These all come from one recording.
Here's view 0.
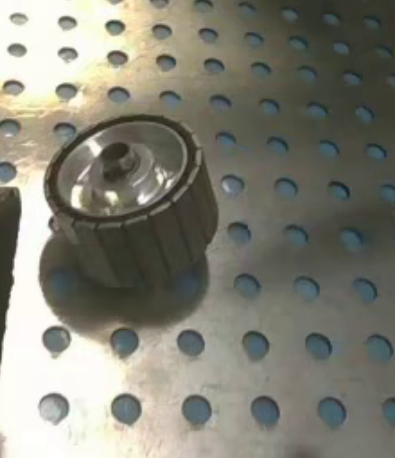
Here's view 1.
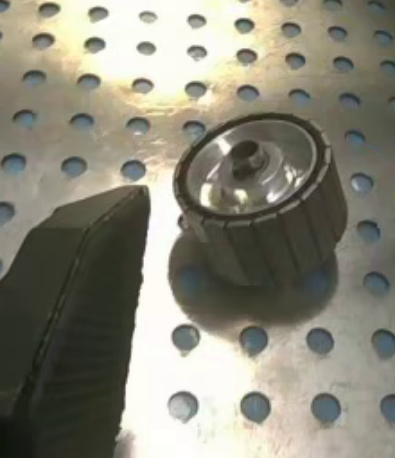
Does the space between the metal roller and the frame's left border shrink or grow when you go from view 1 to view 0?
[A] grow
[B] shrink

[B] shrink

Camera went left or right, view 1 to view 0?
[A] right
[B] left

[A] right

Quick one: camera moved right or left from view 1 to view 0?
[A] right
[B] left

[A] right

